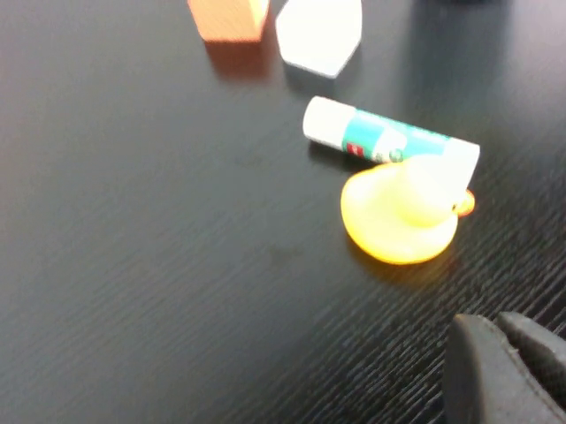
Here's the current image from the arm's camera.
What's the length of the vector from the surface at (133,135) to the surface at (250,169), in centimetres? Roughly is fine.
7 cm.
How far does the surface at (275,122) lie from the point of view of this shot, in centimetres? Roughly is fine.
28 cm.
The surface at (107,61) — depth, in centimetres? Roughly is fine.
32 cm.
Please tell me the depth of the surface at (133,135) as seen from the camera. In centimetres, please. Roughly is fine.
29 cm.
